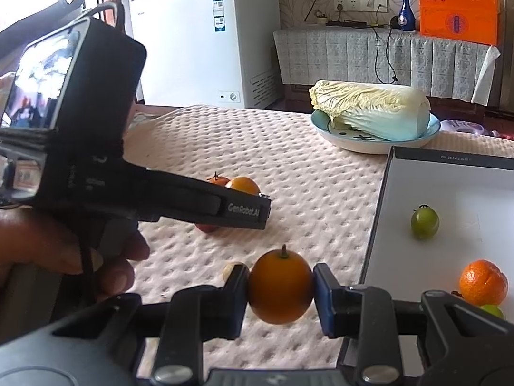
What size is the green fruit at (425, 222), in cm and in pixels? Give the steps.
True size ≈ 3.3 cm
Edges: (425, 204), (425, 240)
Size in pixels = 240 - 204 = 36 px
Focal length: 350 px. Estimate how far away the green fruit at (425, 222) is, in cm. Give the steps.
Distance = focal length · true size / size in pixels = 350 · 3.3 / 36 = 32.1 cm
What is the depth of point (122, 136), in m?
0.137
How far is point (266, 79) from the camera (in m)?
2.133
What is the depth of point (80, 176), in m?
0.119
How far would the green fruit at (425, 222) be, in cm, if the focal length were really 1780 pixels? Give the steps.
Distance = focal length · true size / size in pixels = 1780 · 3.3 / 36 = 163.2 cm
